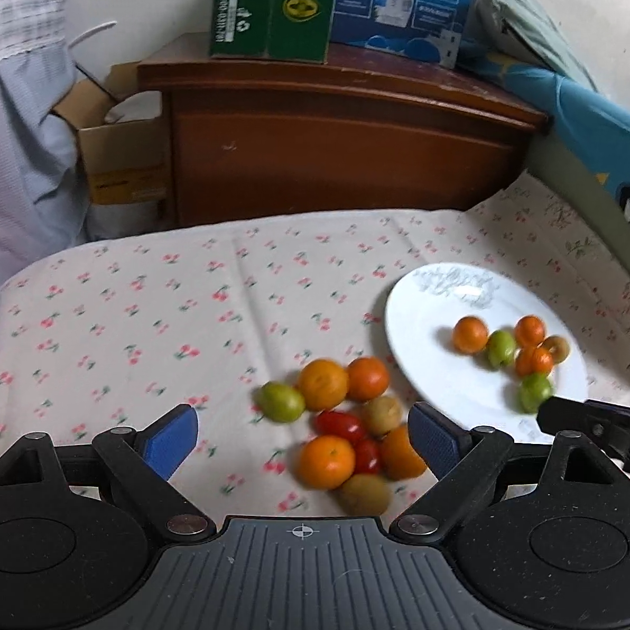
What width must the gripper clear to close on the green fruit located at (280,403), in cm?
Just about 3.3 cm.

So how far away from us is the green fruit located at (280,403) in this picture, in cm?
It's roughly 25.1 cm from the lens.

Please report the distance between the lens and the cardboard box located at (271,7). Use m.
0.287 m from the camera.

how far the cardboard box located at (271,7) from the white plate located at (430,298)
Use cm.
Estimated: 31.8 cm.

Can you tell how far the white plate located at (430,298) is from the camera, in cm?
Depth: 35.5 cm.

